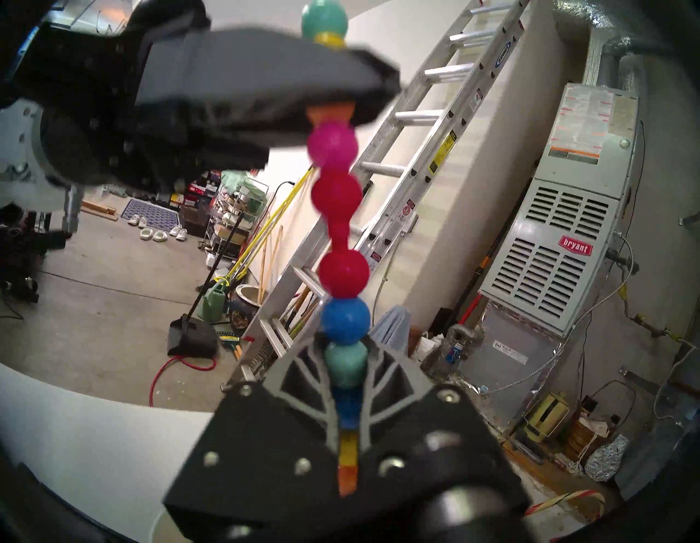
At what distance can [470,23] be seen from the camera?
52.56 inches

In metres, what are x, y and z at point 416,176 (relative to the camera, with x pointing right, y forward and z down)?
(0.279, 1.033, -0.353)

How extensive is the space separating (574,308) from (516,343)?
0.31 m

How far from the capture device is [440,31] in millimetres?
1516

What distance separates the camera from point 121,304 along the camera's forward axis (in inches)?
62.07

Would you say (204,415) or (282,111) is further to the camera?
(204,415)

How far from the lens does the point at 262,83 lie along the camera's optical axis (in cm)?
7.2

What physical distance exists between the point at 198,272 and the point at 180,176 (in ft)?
9.37

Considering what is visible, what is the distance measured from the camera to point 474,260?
4.887ft

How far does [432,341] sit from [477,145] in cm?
93.2

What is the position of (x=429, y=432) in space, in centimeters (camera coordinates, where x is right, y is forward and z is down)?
(2.2, 6.5, 4.4)

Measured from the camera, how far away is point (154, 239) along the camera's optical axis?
2.82m

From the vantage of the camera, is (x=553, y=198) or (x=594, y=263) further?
(x=553, y=198)

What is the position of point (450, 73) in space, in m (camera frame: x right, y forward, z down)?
(0.519, 1.195, -0.952)

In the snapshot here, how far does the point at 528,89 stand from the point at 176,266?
3091 millimetres

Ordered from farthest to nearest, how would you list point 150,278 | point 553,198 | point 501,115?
point 150,278 → point 501,115 → point 553,198

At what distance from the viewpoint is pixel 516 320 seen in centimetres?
104.9

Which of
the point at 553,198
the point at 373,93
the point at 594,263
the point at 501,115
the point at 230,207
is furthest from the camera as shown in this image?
the point at 230,207

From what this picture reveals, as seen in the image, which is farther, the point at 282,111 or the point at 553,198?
the point at 553,198

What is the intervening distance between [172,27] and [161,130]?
0.129ft

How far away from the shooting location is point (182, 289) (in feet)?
7.06

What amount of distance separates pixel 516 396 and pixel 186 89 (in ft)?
4.30

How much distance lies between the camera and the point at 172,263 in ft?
8.24
